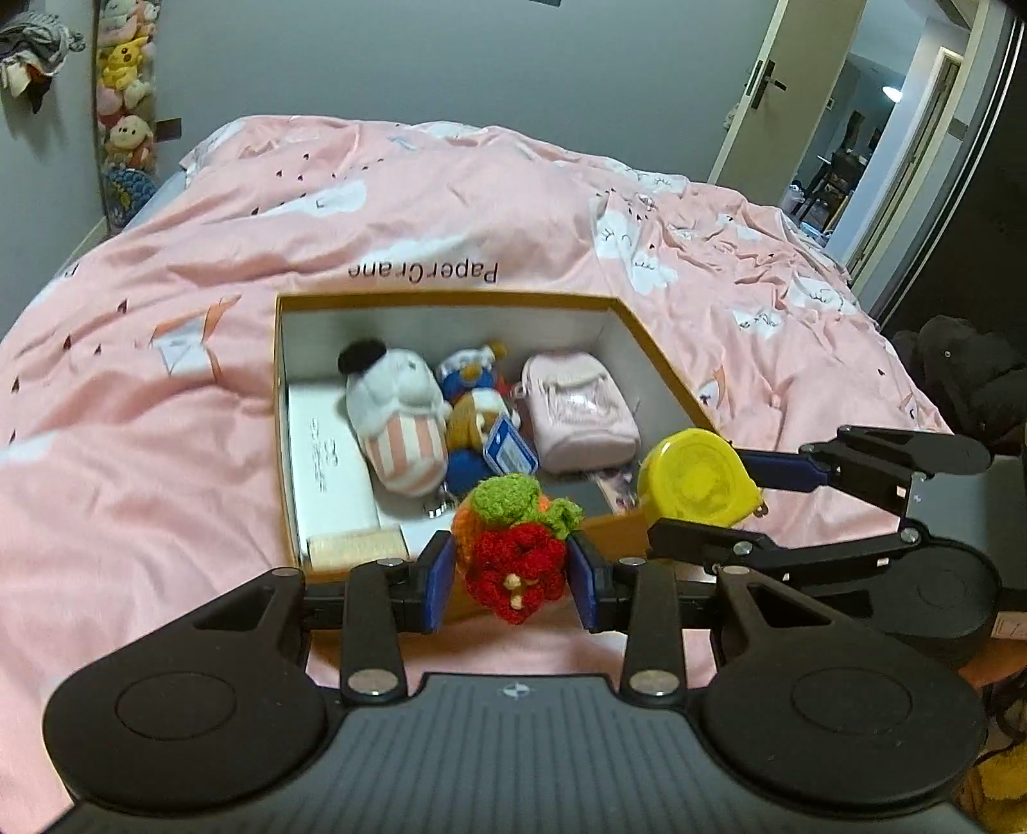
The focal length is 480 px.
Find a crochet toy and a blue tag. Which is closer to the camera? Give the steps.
Crochet toy: pixel (511, 534), depth ≈ 13.9 cm
Blue tag: pixel (508, 455), depth ≈ 34.9 cm
Depths: 13.9 < 34.9
Answer: crochet toy
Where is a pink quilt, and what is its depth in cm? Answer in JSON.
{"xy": [140, 487], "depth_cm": 22.7}
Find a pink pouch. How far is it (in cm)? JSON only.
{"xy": [583, 421], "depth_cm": 38.4}
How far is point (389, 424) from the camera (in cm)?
32.6
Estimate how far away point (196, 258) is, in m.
0.39
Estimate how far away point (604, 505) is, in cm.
36.3
